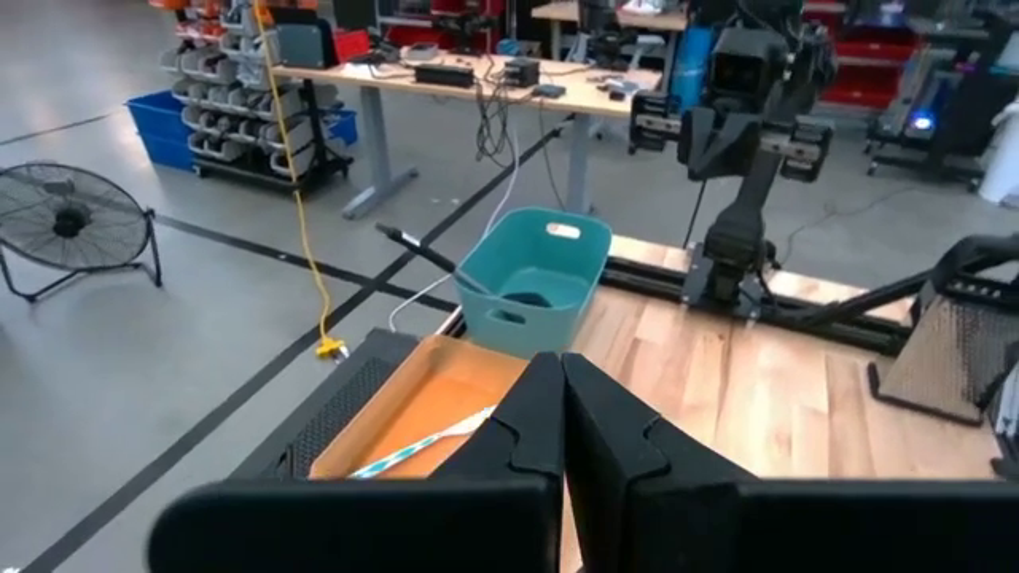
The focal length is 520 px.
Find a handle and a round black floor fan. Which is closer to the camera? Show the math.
Handle: at (422, 444), depth ≈ 63.1 cm
Round black floor fan: at (75, 225), depth ≈ 216.8 cm
Compare the depths: 63.1 < 216.8
Closer: handle
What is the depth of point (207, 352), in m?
1.998
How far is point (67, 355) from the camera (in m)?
1.966
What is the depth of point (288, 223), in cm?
284.6
